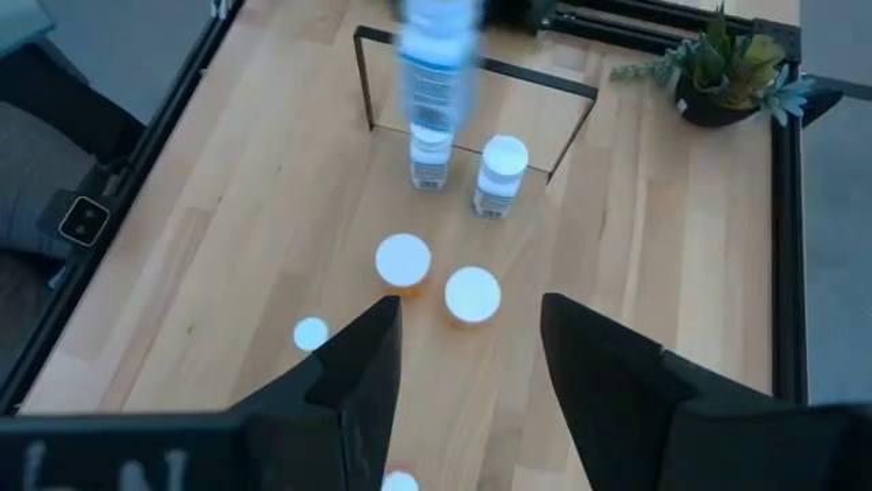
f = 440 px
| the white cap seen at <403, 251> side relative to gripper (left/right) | left |
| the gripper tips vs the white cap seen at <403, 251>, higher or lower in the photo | lower |
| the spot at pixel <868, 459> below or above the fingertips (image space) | below |
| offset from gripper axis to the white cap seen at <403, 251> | left 35 millimeters, then down 77 millimeters |
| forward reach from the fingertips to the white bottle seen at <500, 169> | 274 millimeters |
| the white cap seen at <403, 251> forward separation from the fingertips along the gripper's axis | 243 millimeters |
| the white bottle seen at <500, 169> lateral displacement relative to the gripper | right 45 millimeters |
